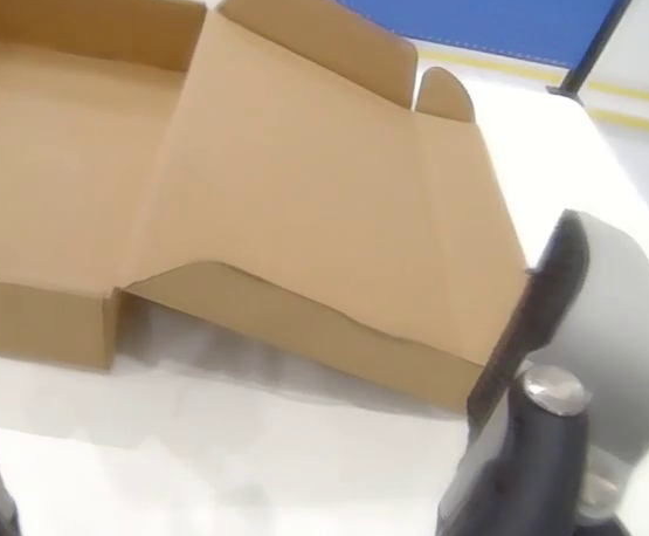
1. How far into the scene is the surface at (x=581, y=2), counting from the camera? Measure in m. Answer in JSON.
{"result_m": 2.360}
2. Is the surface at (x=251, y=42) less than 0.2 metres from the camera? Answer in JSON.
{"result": false}
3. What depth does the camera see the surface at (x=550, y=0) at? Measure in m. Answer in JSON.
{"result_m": 2.341}
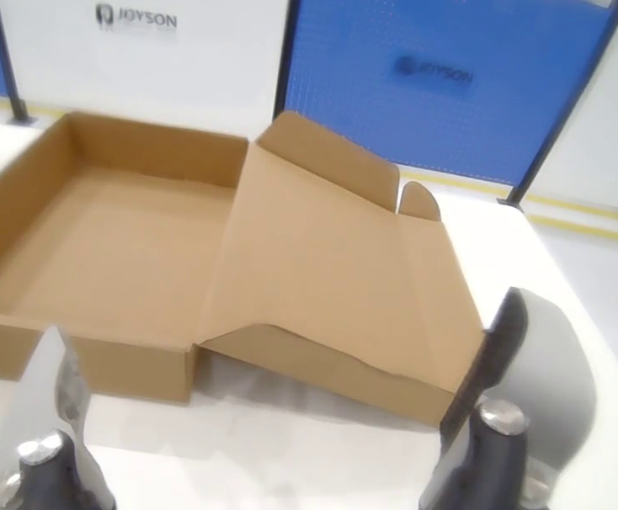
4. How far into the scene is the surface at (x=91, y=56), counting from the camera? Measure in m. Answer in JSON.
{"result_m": 2.174}
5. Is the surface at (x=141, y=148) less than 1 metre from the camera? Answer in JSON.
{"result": true}
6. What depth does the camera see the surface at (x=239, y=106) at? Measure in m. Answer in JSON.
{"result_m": 2.323}
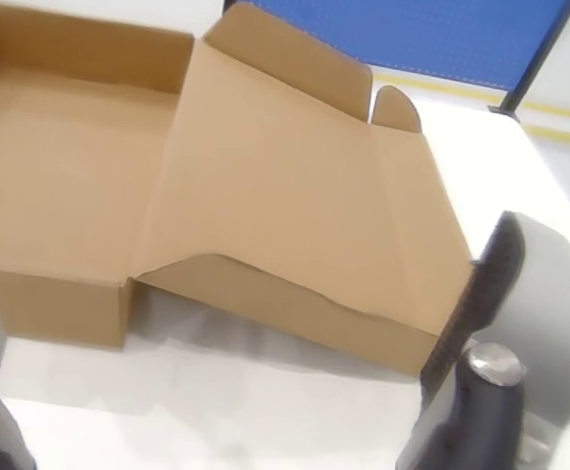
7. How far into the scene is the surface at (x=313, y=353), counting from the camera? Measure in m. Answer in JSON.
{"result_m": 0.322}
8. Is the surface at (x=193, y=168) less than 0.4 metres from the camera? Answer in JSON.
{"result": true}
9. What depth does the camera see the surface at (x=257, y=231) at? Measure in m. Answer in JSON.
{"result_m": 0.325}
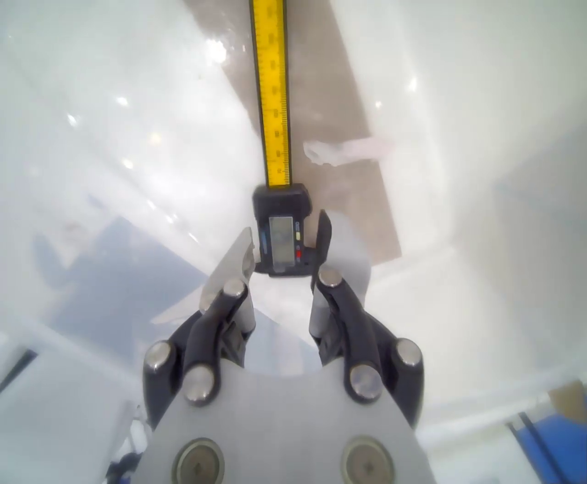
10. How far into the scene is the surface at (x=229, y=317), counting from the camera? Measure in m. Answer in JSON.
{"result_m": 0.077}
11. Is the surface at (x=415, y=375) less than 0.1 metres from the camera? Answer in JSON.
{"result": true}
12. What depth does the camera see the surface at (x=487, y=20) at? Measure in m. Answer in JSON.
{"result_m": 0.094}
